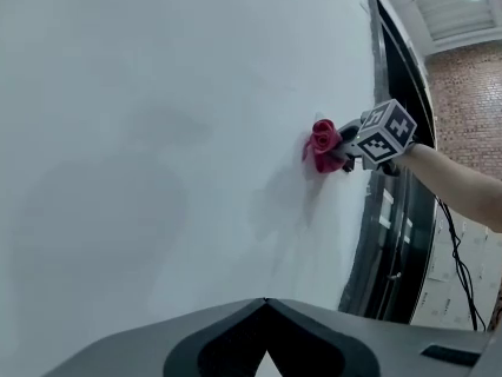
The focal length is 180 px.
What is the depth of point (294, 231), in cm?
36.6
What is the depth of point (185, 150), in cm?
24.0
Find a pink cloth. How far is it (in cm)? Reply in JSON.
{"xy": [323, 139], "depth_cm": 35.3}
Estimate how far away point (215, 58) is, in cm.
25.1
